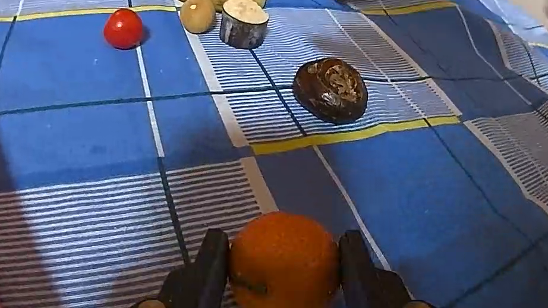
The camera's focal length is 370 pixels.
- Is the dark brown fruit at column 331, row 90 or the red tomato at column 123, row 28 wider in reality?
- The dark brown fruit
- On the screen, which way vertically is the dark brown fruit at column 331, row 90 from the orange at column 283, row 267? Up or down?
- Up
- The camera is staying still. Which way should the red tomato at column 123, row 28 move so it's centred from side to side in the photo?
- Right
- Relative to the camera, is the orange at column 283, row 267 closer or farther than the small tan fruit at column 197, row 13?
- Closer
